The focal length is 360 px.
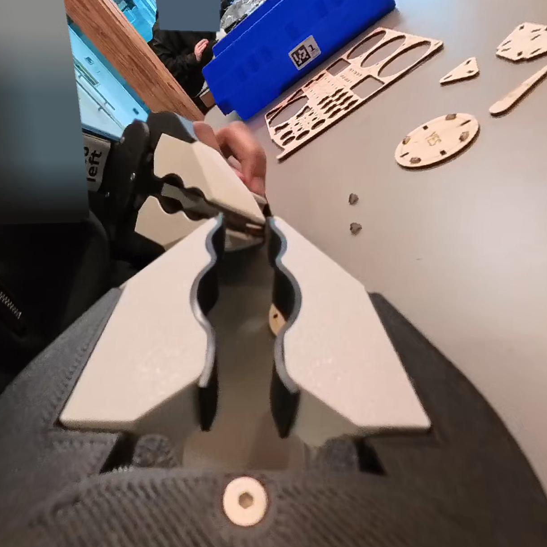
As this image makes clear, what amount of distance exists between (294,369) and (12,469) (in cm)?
5.0

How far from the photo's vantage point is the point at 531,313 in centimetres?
15.2

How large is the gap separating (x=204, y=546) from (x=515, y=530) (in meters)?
0.043

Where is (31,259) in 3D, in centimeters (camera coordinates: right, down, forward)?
(-19.4, -1.2, 27.4)

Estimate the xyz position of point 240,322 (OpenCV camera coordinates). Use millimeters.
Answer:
(-24, 33, 255)

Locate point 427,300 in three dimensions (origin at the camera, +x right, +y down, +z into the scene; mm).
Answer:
(73, 12, 182)

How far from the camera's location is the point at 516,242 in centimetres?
17.4

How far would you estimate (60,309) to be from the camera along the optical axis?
0.905ft

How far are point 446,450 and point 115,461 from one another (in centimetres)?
5.5

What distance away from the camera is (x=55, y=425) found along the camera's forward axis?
62mm

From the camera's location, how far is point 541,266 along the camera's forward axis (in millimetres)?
161

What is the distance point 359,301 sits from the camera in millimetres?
93

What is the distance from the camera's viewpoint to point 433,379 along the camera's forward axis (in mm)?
75

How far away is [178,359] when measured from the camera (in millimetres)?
75

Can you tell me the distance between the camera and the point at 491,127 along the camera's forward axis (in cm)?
23.2
